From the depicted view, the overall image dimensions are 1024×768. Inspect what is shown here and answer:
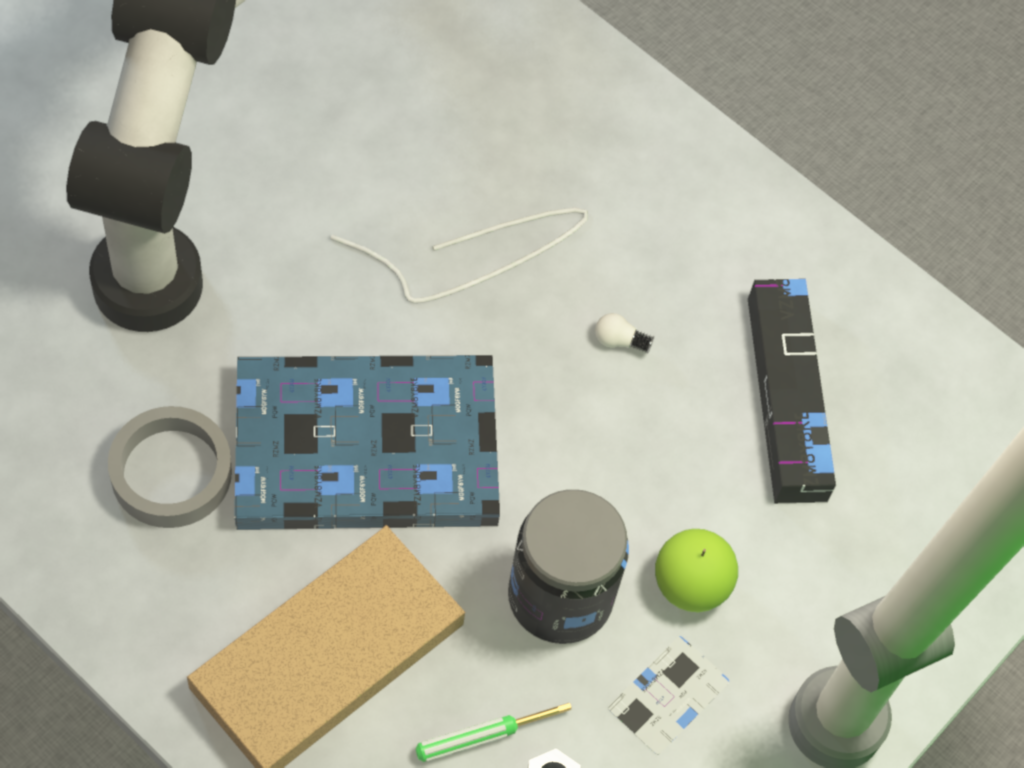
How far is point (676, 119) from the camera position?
1.857 meters

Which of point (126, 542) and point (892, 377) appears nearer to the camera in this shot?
point (126, 542)

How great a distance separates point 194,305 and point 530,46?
0.407 m

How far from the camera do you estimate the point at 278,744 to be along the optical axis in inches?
60.30

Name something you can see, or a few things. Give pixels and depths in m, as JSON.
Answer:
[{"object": "jar", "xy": [568, 566], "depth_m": 1.516}, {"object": "box", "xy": [326, 651], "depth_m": 1.568}]

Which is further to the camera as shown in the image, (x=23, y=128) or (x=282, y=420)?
(x=23, y=128)

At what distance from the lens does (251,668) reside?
1.558 meters

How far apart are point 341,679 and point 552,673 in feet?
0.549

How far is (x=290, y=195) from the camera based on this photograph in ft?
5.874

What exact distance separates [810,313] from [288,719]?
1.825 ft

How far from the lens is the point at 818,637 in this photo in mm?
1634

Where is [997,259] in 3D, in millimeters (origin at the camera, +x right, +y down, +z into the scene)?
(672, -172, 2841)

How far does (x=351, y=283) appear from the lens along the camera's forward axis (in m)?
1.754

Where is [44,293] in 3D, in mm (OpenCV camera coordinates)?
(-393, -76, 1728)

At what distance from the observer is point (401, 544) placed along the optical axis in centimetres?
161.4

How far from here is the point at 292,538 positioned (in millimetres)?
1641

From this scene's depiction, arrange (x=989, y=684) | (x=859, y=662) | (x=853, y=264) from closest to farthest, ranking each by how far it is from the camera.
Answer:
1. (x=859, y=662)
2. (x=853, y=264)
3. (x=989, y=684)

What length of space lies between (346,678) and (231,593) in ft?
0.410
